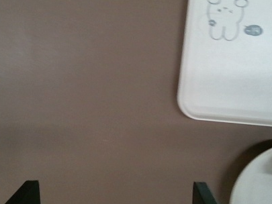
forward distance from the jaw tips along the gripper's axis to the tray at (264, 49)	9.3 in
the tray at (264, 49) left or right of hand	right
